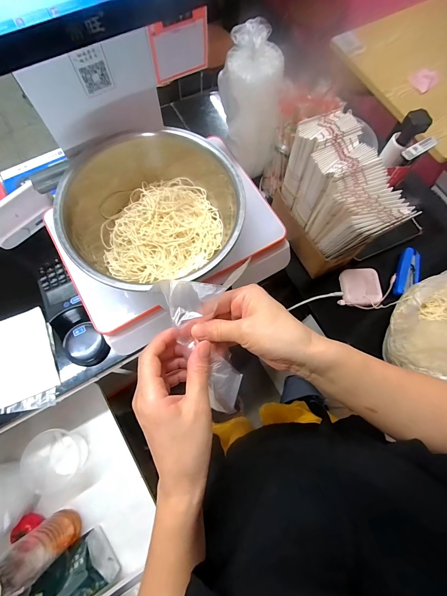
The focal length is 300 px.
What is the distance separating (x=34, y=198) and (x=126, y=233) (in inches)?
9.42

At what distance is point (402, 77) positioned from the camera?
1015mm

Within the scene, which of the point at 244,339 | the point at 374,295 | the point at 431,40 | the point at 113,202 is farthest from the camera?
the point at 431,40

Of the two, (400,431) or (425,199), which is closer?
(400,431)

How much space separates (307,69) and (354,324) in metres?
1.867

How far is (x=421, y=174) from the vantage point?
1.250 metres

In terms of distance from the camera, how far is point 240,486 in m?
0.329

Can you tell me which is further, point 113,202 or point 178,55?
point 178,55

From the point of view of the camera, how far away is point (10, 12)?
0.300 m

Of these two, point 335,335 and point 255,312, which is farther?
point 335,335

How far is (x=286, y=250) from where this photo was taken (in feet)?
1.794

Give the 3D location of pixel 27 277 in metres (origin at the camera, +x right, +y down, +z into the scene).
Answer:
(-0.432, -0.046, 0.651)

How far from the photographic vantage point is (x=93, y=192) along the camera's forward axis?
45.8 cm

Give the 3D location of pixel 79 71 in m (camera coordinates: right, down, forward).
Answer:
(-0.206, -0.324, 0.423)

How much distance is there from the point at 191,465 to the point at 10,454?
570 mm

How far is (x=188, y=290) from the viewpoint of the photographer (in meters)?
0.288

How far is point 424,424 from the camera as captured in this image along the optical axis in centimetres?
28.3

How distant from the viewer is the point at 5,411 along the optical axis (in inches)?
19.37

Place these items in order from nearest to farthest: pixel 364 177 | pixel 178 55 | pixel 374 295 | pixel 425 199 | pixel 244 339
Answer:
1. pixel 244 339
2. pixel 364 177
3. pixel 374 295
4. pixel 178 55
5. pixel 425 199

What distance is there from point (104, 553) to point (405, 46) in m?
1.645

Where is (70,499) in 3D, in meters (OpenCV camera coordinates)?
(-0.299, 0.394, 0.579)

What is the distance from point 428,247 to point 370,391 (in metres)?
1.390

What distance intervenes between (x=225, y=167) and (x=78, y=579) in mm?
725
